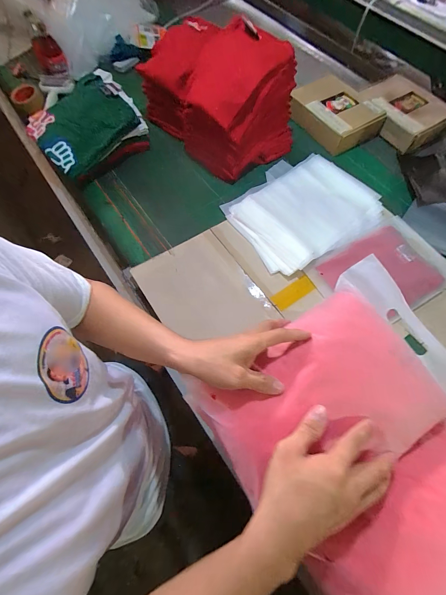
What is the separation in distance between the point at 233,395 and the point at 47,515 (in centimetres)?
19.6

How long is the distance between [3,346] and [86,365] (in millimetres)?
106

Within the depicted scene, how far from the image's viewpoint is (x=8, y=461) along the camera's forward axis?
0.648ft

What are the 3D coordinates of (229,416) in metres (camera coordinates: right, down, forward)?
(0.008, 0.140, 0.317)

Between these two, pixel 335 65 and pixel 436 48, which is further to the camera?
pixel 436 48

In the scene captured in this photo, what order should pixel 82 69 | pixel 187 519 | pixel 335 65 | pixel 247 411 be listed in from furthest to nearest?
pixel 335 65
pixel 82 69
pixel 187 519
pixel 247 411

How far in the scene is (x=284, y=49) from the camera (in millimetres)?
714

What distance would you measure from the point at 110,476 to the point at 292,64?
0.989 meters

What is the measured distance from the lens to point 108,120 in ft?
2.747

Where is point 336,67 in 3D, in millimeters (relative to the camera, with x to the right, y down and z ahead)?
(568, -1153, 1355)

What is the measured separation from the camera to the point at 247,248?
29.64 inches

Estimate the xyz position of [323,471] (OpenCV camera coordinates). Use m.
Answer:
(0.097, 0.167, 0.259)

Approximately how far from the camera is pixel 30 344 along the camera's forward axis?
0.240 meters

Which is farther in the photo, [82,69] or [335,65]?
[335,65]

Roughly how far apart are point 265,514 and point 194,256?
1.938 ft

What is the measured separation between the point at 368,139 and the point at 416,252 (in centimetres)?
52.2

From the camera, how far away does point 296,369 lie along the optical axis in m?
0.333

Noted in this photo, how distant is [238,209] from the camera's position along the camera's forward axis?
0.800m

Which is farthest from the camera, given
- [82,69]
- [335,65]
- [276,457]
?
[335,65]

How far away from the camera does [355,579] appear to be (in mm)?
274

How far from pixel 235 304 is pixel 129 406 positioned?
38.7 cm

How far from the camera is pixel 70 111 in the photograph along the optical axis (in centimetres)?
83.8

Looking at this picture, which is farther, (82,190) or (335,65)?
(335,65)
